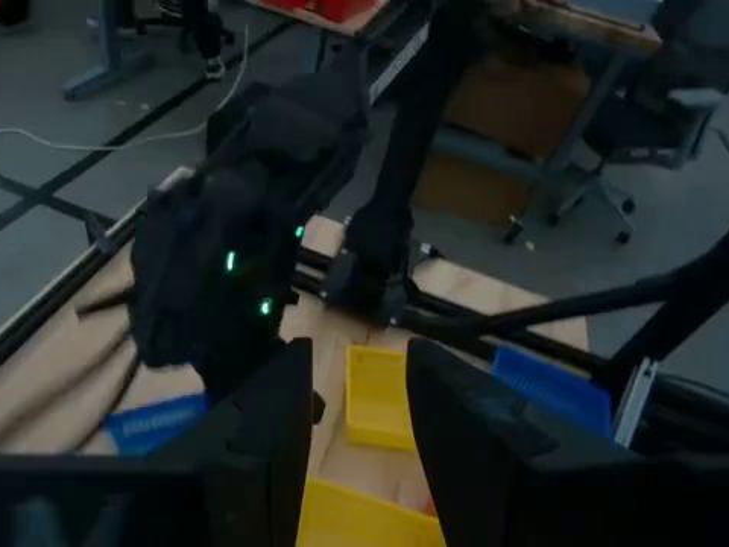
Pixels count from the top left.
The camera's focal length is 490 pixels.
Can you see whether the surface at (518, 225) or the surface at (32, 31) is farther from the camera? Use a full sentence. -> Of the surface at (518, 225) and the surface at (32, 31), the one with the larger depth is the surface at (32, 31).
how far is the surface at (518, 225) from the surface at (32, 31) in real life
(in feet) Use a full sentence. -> The vector from the surface at (32, 31) to the surface at (518, 225) has a length of 10.3 ft.
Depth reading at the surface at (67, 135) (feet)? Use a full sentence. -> From where the picture was taken, the surface at (67, 135) is about 7.3 ft away.
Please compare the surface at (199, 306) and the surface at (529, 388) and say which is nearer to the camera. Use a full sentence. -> Depth-wise, of the surface at (199, 306) and the surface at (529, 388), the nearer is the surface at (199, 306).
